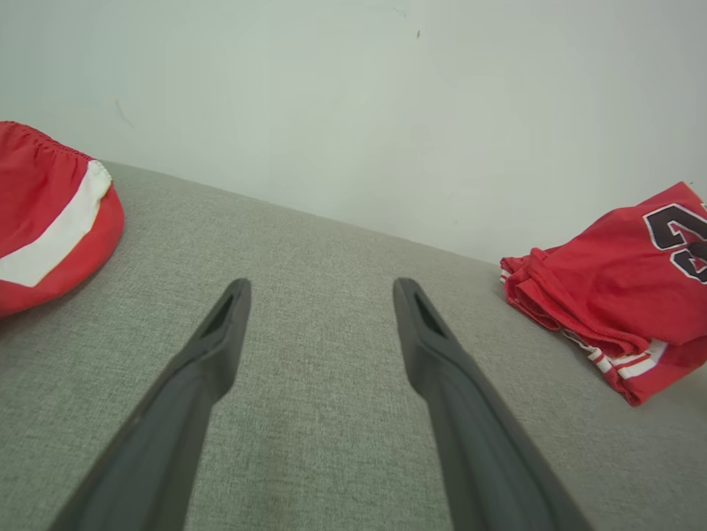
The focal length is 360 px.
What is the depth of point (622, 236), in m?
0.34
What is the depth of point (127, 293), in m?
0.22
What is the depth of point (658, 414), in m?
0.27
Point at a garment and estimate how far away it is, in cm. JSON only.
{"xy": [618, 288], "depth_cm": 32.3}
